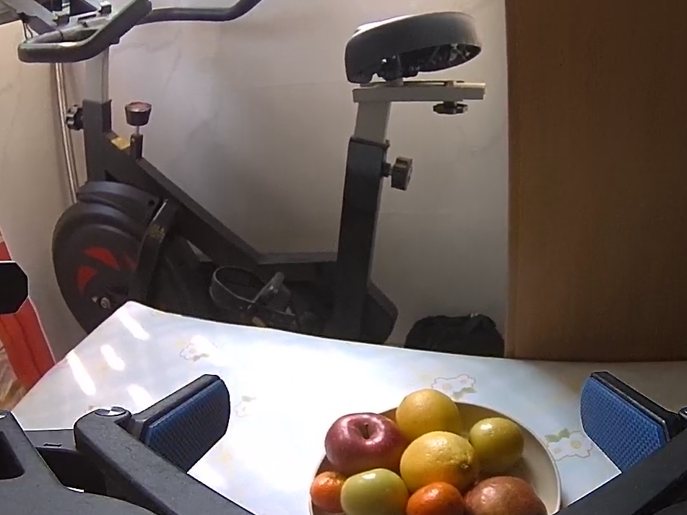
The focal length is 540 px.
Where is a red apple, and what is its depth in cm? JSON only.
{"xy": [360, 440], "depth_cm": 39.9}
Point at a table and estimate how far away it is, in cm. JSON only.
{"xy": [285, 382], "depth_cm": 55.6}
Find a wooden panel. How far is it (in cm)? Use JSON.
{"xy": [647, 71], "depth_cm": 42.1}
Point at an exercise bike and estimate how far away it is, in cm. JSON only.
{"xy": [361, 209], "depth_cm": 90.7}
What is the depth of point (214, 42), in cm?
111.1
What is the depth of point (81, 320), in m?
1.19
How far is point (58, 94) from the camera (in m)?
1.18
